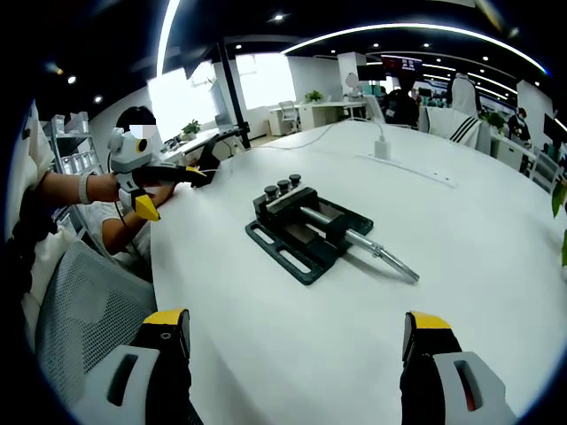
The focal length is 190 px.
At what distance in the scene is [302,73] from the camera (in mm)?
4054

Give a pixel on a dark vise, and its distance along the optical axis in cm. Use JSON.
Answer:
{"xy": [301, 227], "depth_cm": 24.3}

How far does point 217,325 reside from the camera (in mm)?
175

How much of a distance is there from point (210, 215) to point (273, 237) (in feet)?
0.572

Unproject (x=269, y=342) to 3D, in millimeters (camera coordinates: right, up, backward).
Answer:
(-22, -112, -155)

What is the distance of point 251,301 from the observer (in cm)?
19.6

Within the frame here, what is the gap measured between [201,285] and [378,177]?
0.396 m

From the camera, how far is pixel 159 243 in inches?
12.45

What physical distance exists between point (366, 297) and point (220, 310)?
0.534ft

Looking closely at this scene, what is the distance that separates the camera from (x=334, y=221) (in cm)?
21.2

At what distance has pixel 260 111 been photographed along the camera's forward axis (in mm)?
4158

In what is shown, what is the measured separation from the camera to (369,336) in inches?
5.62

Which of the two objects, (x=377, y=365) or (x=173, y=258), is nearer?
(x=377, y=365)

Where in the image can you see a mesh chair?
(75,328)

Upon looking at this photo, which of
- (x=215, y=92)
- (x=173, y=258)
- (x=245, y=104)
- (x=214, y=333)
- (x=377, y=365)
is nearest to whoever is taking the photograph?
(x=377, y=365)

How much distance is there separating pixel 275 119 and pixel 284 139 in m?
4.039

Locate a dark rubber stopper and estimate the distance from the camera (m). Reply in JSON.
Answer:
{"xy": [282, 186], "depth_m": 0.267}

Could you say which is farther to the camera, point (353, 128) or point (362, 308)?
point (353, 128)

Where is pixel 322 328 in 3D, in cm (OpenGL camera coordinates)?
(2.9, -9.9, -15.9)

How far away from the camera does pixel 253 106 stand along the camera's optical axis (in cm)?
400.6
